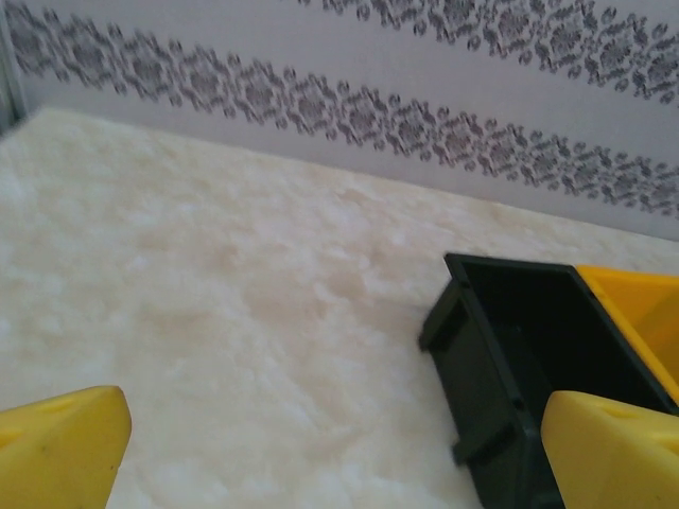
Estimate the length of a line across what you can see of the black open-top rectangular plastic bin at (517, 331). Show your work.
Real size: about 14.0 cm
Opposite edges: (454, 418), (603, 308)
Apparent size = sqrt((603 - 454)^2 + (418 - 308)^2) = 185 px
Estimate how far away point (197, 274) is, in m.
0.35
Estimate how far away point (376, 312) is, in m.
0.36
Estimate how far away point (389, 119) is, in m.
0.48
